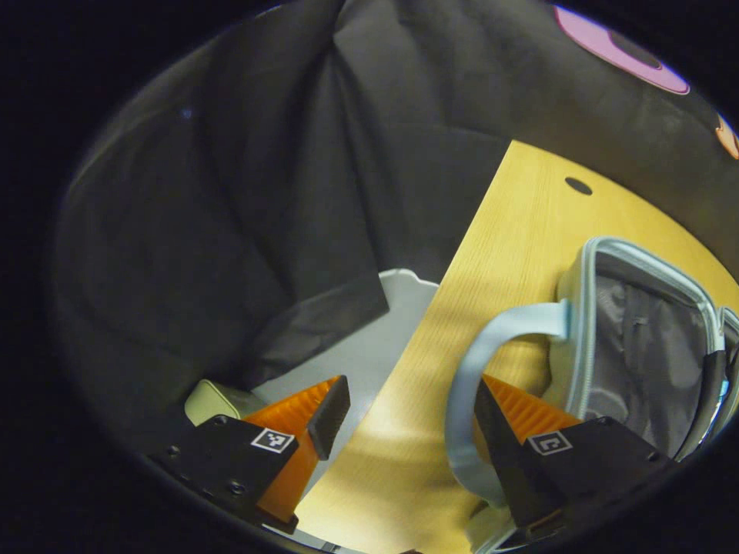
Query: Say how far the spot at [526, 185] is from the spot at [322, 193]. Give it in millimetres.
Result: 425
Query: How far is the spot at [322, 193] from where the picture was taken, in millimetres?
Result: 534
Query: Guess how far the spot at [275, 175] is from the lens. Give it in millimetres.
Result: 444
Query: How far is the spot at [511, 176] from where the picture was taken, in millimetres?
Result: 279
Query: Work out whether the spot at [470, 316] or the spot at [374, 305] is the more distant one.
Result: spot at [374, 305]
